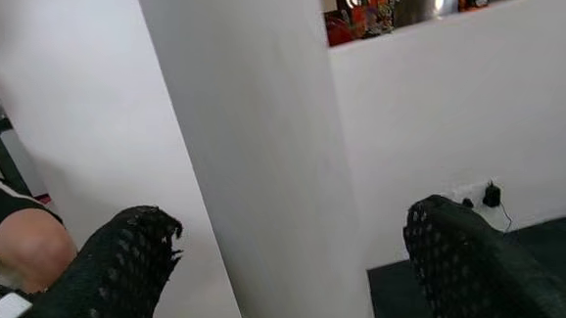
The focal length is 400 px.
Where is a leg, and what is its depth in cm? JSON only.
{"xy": [33, 232], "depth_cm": 86.2}
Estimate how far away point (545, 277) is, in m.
0.06
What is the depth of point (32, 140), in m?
0.93
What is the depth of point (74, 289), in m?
0.07
